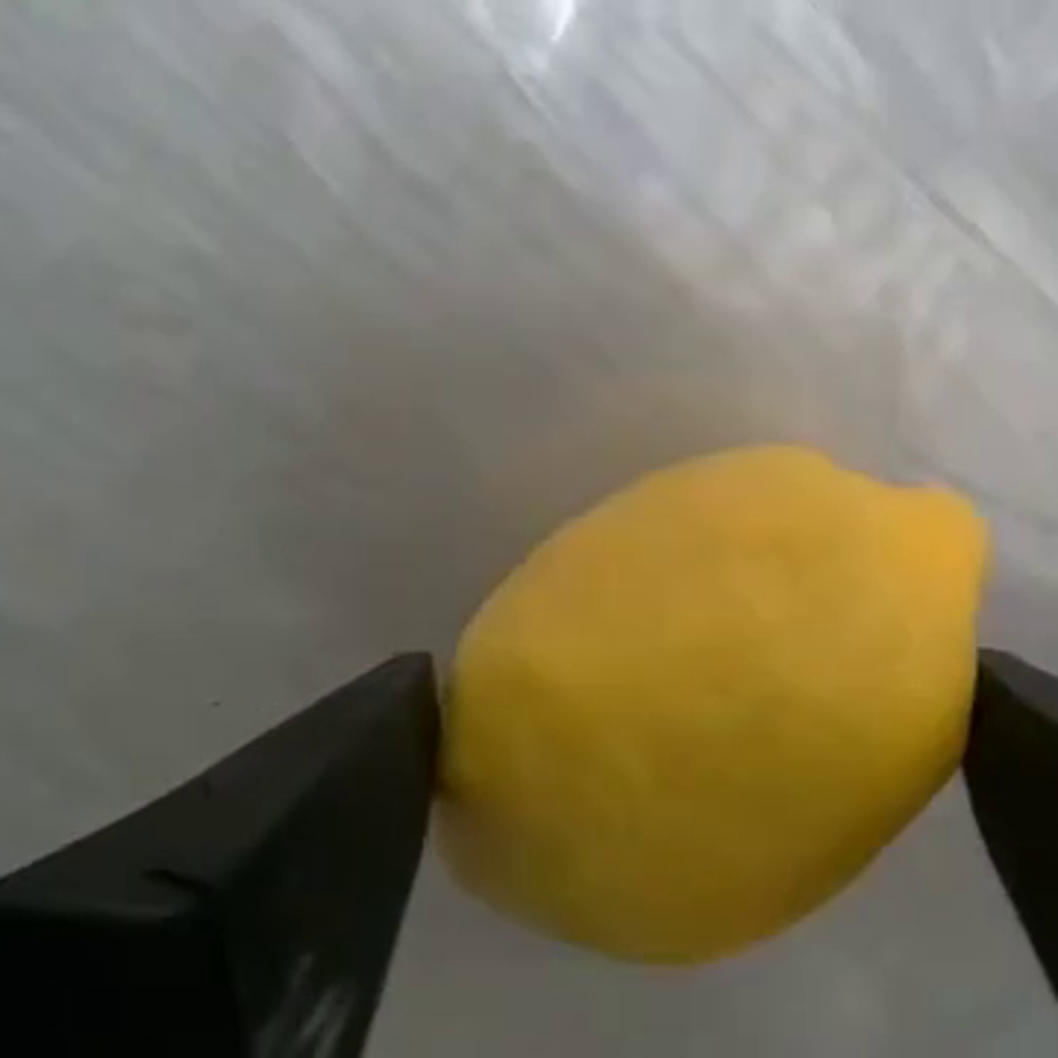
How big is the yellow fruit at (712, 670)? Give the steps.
Real size: about 5.4 cm
Edge pixels: (683, 961), (734, 452)
Size in the image = sqrt((734 - 683)^2 + (961 - 452)^2) = 512 px
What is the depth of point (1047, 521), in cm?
14.3
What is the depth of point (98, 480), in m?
0.129
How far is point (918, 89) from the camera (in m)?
0.122
